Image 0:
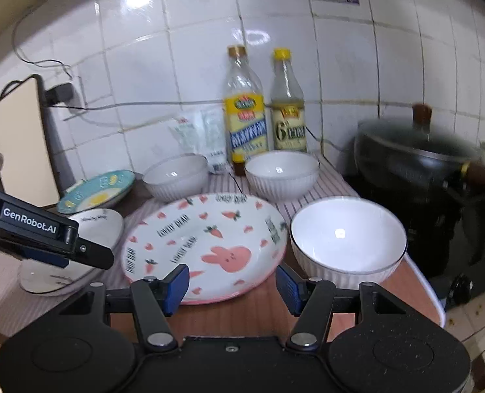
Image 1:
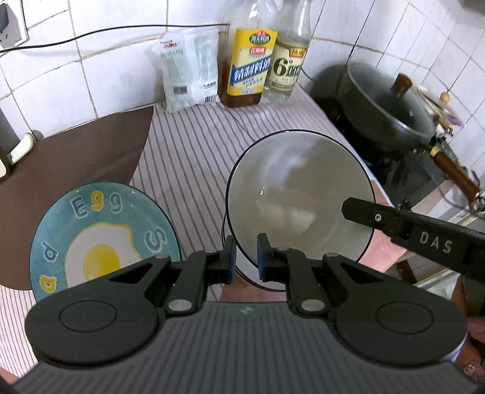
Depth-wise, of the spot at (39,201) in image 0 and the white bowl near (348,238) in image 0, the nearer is the white bowl near (348,238) in image 0.
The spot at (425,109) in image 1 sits 40.4 cm from the camera.
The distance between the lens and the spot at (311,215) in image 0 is 26.1 cm.
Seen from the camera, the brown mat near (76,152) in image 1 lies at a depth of 30.9 cm.
